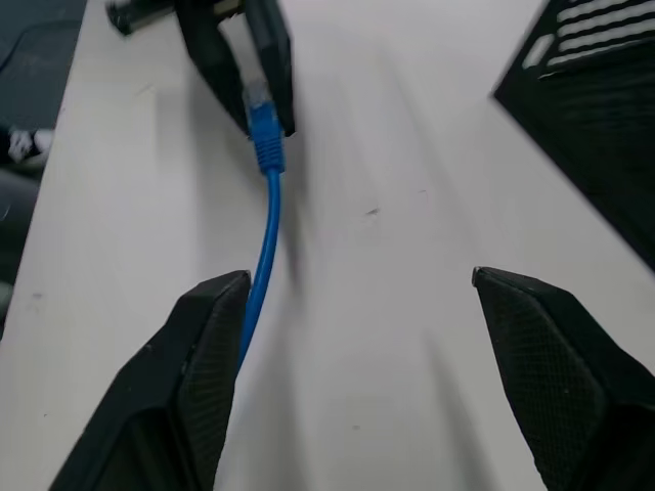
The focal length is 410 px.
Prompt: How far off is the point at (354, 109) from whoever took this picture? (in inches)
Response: I'd estimate 9.8 in.

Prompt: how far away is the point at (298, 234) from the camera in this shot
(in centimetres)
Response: Around 20.1 cm.

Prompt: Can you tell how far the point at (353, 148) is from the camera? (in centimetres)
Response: Roughly 23.3 cm from the viewpoint.

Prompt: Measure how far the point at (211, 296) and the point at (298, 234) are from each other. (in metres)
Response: It comes to 0.123 m.

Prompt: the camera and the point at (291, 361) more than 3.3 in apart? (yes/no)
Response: yes

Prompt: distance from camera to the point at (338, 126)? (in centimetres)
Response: About 24.0 cm from the camera.

